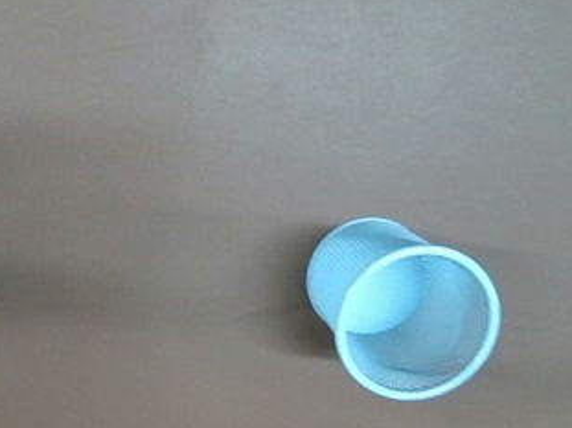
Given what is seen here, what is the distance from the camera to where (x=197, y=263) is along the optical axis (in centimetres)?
47.3

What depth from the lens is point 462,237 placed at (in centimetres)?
49.9

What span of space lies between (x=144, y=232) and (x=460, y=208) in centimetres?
20.9

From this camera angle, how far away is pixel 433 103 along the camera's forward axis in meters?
0.480

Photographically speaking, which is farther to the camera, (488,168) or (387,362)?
(488,168)

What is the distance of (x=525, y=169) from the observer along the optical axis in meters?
0.497

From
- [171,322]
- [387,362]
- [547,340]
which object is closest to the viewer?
[387,362]

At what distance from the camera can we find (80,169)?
451 millimetres

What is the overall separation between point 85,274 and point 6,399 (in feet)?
0.358

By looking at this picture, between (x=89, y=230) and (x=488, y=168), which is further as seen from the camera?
(x=488, y=168)

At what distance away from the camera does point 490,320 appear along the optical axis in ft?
1.336

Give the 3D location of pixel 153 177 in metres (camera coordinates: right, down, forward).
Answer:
(-0.086, -0.024, 0.460)

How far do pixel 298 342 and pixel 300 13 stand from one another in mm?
213

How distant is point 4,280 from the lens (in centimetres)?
45.5

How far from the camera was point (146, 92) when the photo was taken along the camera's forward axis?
45.0cm

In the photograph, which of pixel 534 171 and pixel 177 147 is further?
pixel 534 171

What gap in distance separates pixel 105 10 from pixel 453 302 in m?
0.277

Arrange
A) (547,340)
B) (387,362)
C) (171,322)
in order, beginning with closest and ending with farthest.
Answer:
(387,362)
(171,322)
(547,340)

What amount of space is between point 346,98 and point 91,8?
168 mm

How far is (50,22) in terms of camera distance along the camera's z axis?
1.425 feet

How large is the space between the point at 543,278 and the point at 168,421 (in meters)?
0.276

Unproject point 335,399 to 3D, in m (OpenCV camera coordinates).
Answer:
(0.035, 0.132, 0.505)

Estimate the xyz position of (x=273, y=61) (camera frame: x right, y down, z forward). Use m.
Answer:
(-0.010, -0.094, 0.460)
